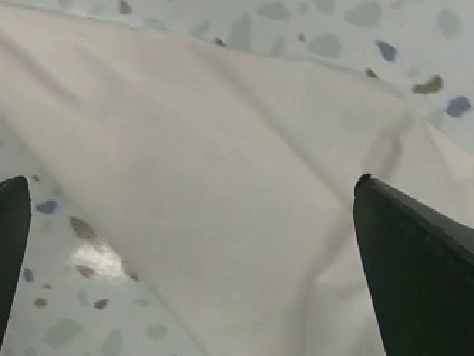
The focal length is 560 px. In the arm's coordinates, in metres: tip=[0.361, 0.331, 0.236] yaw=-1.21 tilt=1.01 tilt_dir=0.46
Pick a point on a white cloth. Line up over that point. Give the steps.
White cloth: at (214, 160)
Where the gripper would land: (246, 193)
Gap right in the image ≈ -0.021 m
Gap up in the image ≈ 0.023 m
Image right, in the arm's axes = (cos(yaw), sin(yaw)) = (cos(-1.21), sin(-1.21)) = (0.353, -0.936)
Image up, in the arm's axes = (-sin(yaw), cos(yaw)) = (0.936, 0.353)
Move = gap right × image right + gap up × image up = -0.021 × (0.353, -0.936) + 0.023 × (0.936, 0.353) = (0.014, 0.028) m
Target = tip + move = (0.361, 0.331) + (0.014, 0.028) = (0.375, 0.359) m
Distance to move = √(0.014² + 0.028²) = 0.031 m
Lined up before moving (within 0.02 m)? 0.031 ≥ 0.02, so no
